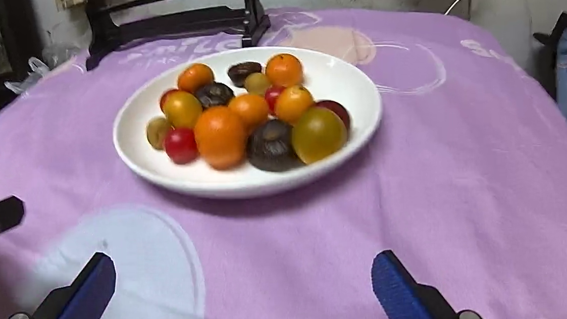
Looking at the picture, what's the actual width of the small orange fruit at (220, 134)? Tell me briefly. 3.9 centimeters
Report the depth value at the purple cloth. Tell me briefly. The depth is 19.6 centimeters.
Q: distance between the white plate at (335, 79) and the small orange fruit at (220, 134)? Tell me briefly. It comes to 16.5 centimeters.
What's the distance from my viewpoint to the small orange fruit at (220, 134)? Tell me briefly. I'd say 23.2 centimeters.
